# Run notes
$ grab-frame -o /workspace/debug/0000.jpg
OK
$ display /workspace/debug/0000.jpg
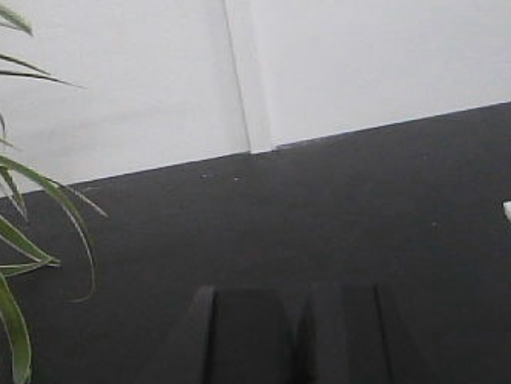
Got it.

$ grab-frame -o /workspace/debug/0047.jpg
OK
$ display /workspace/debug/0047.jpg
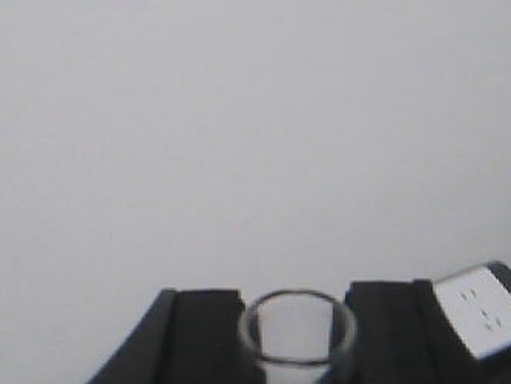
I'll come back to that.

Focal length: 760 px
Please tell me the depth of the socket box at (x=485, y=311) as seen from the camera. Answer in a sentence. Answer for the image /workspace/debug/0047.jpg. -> From the lens, the socket box at (x=485, y=311) is about 77.7 cm away.
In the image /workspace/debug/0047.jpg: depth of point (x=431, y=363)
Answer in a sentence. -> Relative to the camera, point (x=431, y=363) sits at a depth of 9.9 cm.
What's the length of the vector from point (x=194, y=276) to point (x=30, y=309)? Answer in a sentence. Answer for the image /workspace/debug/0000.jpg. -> Measured in 3D, the distance from point (x=194, y=276) to point (x=30, y=309) is 12.3 cm.
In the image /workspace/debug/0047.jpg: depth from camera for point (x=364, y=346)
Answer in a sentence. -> From the look of it, point (x=364, y=346) is 10.3 cm from the camera.
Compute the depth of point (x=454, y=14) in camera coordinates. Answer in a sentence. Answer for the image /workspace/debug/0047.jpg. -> Point (x=454, y=14) has a depth from the camera of 76.6 cm.
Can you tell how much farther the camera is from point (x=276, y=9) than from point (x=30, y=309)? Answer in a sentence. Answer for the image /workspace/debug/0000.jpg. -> The distance from the camera to point (x=276, y=9) exceeds that to point (x=30, y=309) by 22.6 cm.
